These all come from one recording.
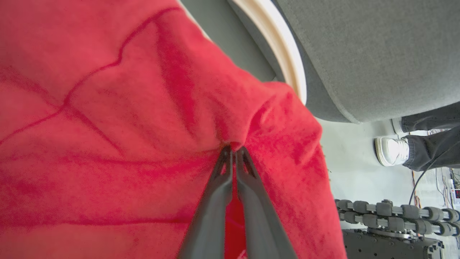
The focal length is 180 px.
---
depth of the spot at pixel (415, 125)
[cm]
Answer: The camera depth at the spot at pixel (415, 125) is 70.3 cm.
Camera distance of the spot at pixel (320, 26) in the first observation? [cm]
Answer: Looking through the camera, the spot at pixel (320, 26) in the first observation is about 19.3 cm away.
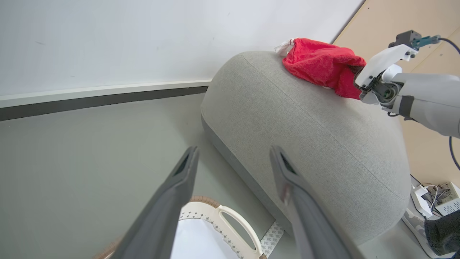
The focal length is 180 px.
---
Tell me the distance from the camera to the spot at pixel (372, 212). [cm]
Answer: In this image, the depth of the spot at pixel (372, 212) is roughly 33.4 cm.
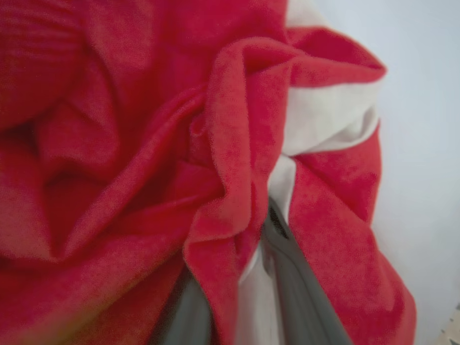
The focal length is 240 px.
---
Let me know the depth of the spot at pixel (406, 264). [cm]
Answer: The range from the camera to the spot at pixel (406, 264) is 22.7 cm.
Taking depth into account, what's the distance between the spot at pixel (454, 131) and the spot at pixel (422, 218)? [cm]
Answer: A string stretched from the spot at pixel (454, 131) to the spot at pixel (422, 218) would measure 8.7 cm.
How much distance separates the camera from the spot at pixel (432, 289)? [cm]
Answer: Looking through the camera, the spot at pixel (432, 289) is about 23.5 cm away.
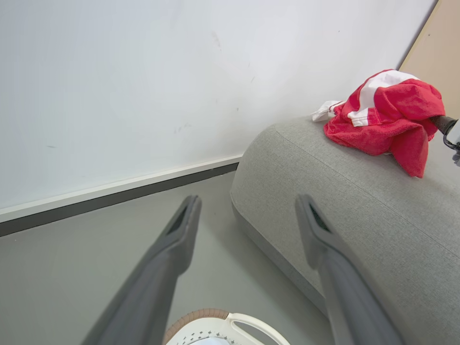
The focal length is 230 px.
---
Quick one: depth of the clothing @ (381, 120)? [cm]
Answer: From the look of it, the clothing @ (381, 120) is 41.4 cm from the camera.
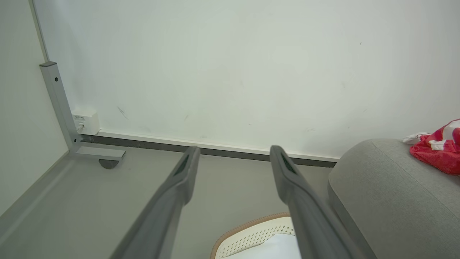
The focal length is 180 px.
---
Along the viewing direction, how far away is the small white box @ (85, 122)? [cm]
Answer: Measured from the camera, the small white box @ (85, 122) is 68.0 cm away.
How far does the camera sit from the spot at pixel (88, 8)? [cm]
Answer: The spot at pixel (88, 8) sits 52.2 cm from the camera.
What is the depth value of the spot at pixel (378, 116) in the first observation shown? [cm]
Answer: The spot at pixel (378, 116) in the first observation shown sits 24.6 cm from the camera.
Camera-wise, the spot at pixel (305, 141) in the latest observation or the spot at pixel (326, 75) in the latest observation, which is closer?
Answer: When the spot at pixel (305, 141) in the latest observation and the spot at pixel (326, 75) in the latest observation are compared by distance to the camera, the closer is the spot at pixel (326, 75) in the latest observation.
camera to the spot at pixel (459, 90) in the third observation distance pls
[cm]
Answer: The distance from the camera to the spot at pixel (459, 90) in the third observation comes out to 20.2 cm.
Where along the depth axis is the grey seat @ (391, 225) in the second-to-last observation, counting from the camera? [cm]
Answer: The grey seat @ (391, 225) in the second-to-last observation sits 35.0 cm from the camera.
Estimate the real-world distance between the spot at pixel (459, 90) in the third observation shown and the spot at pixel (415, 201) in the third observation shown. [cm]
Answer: The straight-line distance between the spot at pixel (459, 90) in the third observation shown and the spot at pixel (415, 201) in the third observation shown is 10.6 cm.
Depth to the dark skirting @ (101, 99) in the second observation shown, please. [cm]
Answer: The dark skirting @ (101, 99) in the second observation shown is at a depth of 52.6 cm.
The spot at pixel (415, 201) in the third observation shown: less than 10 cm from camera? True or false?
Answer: False.
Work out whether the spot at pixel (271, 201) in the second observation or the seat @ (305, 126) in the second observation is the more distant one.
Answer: Out of the spot at pixel (271, 201) in the second observation and the seat @ (305, 126) in the second observation, the one further from the camera is the spot at pixel (271, 201) in the second observation.
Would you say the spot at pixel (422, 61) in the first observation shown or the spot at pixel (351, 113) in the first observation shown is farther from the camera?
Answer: Of the two, the spot at pixel (422, 61) in the first observation shown and the spot at pixel (351, 113) in the first observation shown, the farther is the spot at pixel (351, 113) in the first observation shown.
